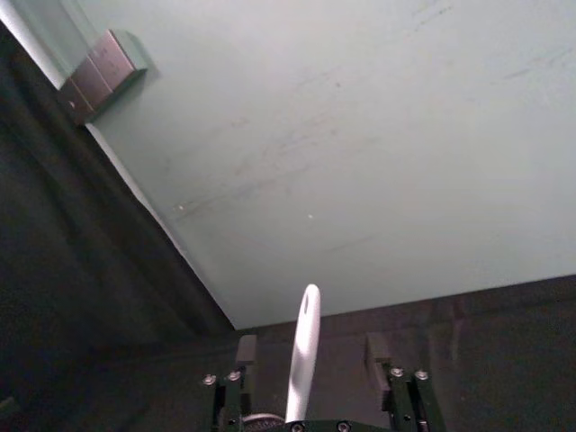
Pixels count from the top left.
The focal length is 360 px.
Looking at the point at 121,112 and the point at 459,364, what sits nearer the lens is the point at 459,364.
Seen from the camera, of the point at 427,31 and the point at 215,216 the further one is the point at 215,216.
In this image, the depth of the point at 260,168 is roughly 77 cm.
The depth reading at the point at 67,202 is 86 cm.
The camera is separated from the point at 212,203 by 87 cm.
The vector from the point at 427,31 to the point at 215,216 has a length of 59 cm.
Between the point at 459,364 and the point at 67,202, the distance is 90 cm.
